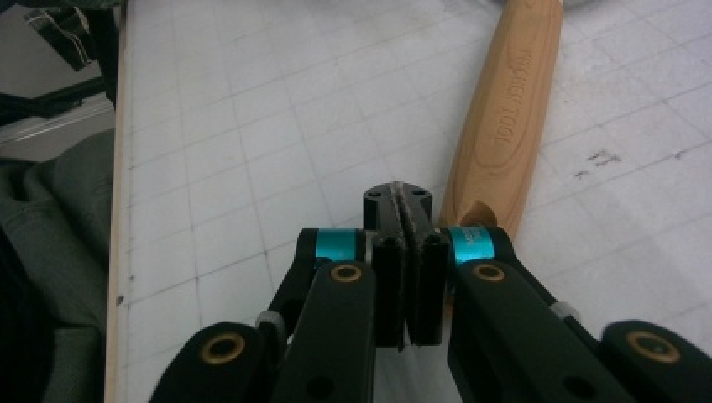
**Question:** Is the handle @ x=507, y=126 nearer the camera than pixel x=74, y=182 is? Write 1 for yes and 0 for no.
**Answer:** 1

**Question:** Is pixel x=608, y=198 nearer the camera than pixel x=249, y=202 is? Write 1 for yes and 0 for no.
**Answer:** 1

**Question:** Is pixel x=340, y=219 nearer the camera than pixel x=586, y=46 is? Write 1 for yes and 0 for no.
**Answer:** 1

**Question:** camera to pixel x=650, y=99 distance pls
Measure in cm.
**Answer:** 12.4 cm

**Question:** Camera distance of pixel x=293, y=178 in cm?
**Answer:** 13.1 cm

